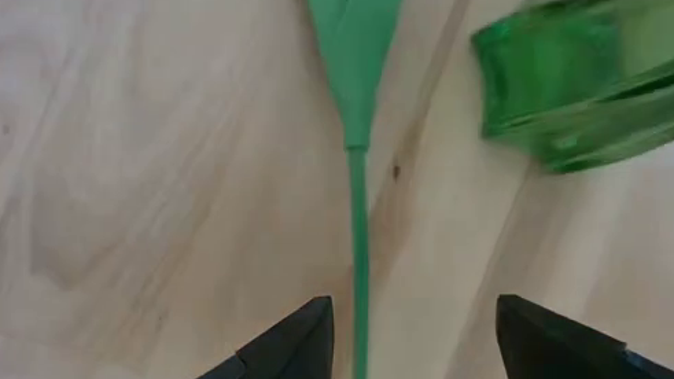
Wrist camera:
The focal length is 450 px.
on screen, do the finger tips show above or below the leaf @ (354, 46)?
below
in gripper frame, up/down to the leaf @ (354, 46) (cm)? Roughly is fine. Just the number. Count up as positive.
+6
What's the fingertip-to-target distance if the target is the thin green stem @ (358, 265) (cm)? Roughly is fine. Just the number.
4
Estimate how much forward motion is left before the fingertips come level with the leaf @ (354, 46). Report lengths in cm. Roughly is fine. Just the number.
4
